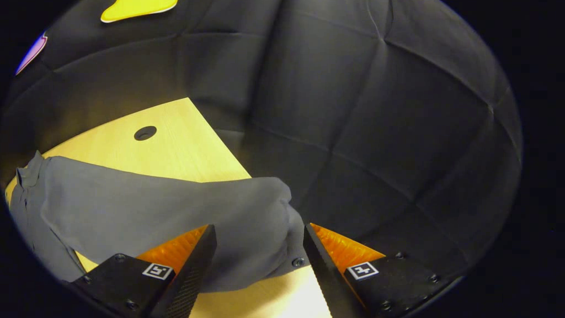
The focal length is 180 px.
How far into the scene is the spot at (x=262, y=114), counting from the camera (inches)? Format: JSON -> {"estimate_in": 23.3}
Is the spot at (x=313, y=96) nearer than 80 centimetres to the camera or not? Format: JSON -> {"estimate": true}
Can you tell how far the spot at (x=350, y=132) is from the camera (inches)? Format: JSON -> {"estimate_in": 17.7}
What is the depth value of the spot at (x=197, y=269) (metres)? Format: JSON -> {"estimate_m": 0.077}
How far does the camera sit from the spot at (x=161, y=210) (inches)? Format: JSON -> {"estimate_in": 7.5}
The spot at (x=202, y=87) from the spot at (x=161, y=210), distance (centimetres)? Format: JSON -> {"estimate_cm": 47.4}
